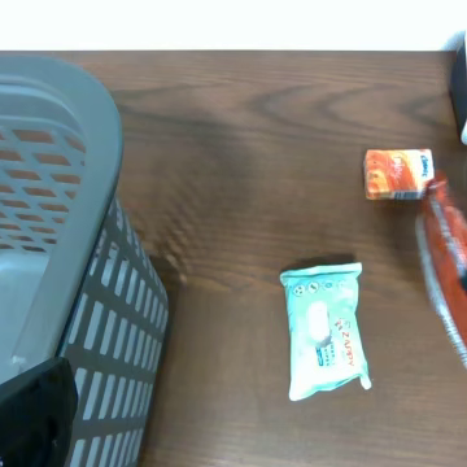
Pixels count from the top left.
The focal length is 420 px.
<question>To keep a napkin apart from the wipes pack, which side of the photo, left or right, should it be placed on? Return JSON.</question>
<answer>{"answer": "left"}</answer>
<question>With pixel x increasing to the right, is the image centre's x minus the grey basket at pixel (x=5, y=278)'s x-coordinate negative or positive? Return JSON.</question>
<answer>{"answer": "positive"}</answer>
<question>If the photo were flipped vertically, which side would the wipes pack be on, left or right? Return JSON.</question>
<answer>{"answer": "right"}</answer>
